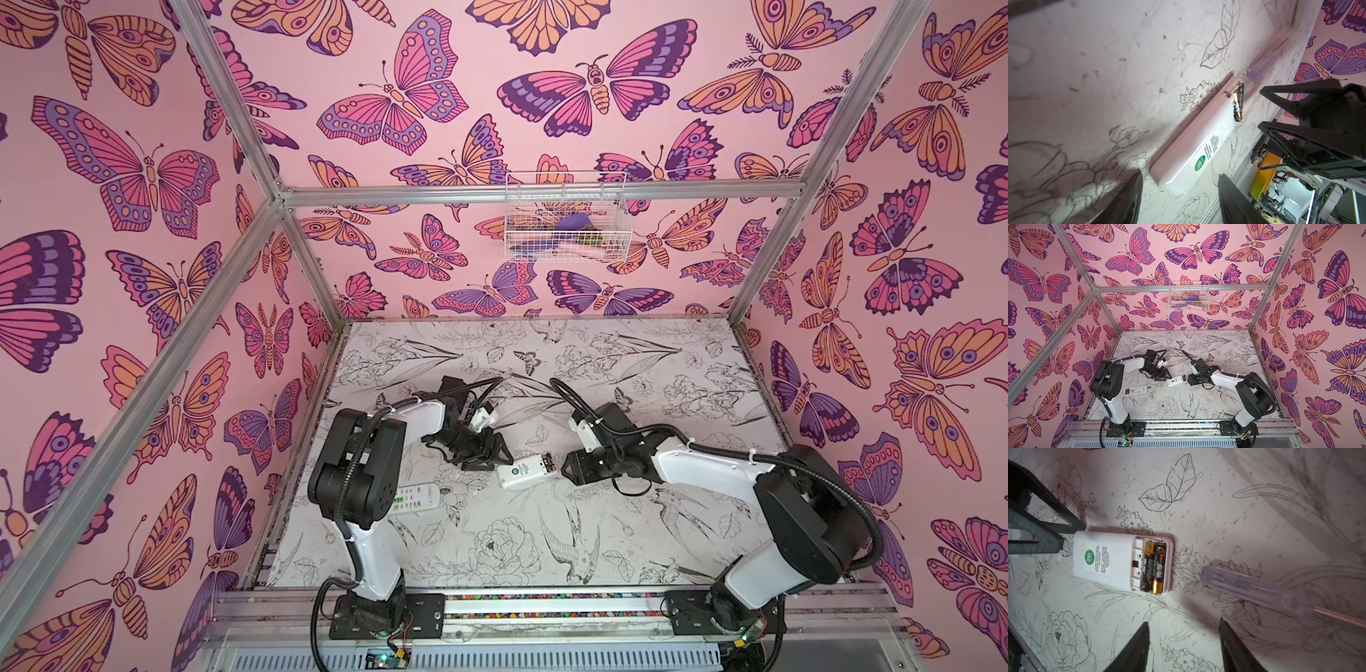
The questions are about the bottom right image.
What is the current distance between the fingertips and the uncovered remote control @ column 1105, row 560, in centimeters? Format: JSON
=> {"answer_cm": 10}
